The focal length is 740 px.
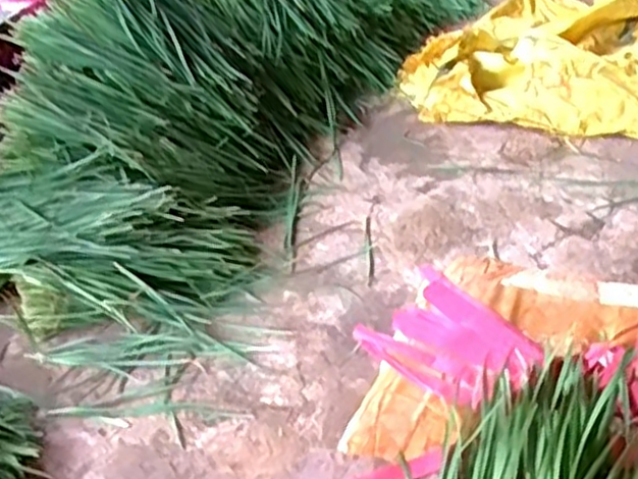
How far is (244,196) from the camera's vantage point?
56.68 inches

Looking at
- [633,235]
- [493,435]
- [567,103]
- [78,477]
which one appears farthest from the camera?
[567,103]

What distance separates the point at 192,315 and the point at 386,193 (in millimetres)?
473

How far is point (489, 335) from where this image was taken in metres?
0.712

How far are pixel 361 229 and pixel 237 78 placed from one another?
427 mm

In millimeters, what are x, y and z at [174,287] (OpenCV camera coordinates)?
(-243, 82, 1259)

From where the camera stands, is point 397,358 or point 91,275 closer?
point 397,358

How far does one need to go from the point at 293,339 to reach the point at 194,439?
225 mm

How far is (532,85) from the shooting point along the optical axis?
1.655 meters

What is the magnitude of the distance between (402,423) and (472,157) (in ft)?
3.134

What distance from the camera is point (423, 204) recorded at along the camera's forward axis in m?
1.421

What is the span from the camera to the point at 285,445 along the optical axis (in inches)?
40.79

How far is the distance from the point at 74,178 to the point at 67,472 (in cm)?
50.5

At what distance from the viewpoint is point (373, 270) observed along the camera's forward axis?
1291 millimetres

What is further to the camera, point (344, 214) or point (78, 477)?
point (344, 214)

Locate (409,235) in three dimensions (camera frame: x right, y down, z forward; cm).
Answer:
(16.5, -0.6, 134.8)

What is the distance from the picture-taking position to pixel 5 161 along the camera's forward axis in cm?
136.8

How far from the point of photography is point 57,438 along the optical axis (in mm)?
1085

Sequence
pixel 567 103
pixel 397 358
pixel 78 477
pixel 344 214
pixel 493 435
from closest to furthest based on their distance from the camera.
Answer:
pixel 493 435, pixel 397 358, pixel 78 477, pixel 344 214, pixel 567 103

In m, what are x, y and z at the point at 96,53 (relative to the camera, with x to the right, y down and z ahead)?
(-0.429, -0.359, 1.449)

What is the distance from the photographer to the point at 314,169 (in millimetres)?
1545

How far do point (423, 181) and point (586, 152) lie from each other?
1.117ft
